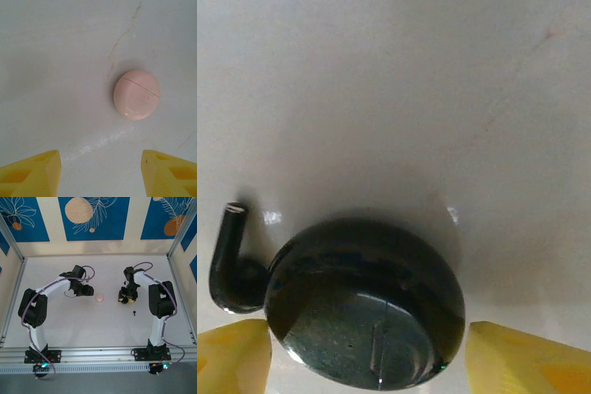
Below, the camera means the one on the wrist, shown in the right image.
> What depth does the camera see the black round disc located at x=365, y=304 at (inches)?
3.0 inches
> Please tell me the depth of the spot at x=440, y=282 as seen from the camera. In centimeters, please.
8.2 centimeters
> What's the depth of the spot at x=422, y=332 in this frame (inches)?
3.1 inches
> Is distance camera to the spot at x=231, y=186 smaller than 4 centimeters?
nope
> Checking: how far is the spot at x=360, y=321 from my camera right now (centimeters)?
8.0 centimeters
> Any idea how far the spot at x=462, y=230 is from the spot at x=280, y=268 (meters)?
0.044 meters
